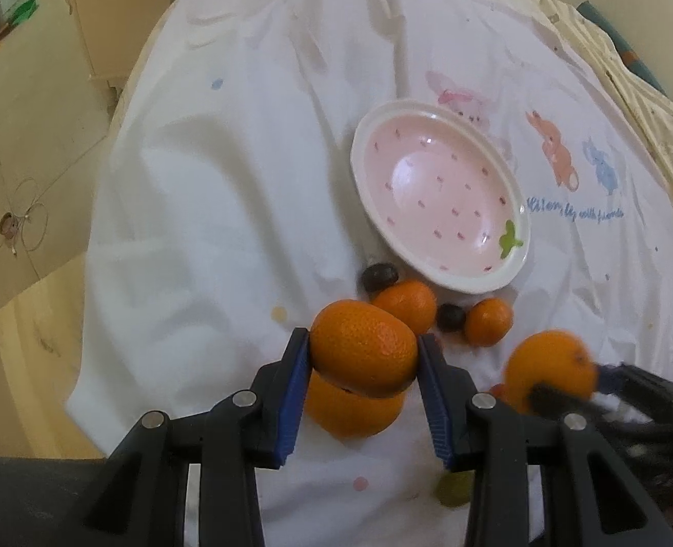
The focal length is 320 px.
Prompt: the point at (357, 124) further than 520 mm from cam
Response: no

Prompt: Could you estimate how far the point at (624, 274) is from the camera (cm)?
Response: ~33.0 cm

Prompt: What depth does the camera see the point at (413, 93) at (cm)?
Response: ~29.5 cm

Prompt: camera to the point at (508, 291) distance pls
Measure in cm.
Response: ~26.0 cm

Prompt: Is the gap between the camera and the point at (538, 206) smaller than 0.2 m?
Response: no

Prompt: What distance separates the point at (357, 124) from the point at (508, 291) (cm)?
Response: ~20.5 cm

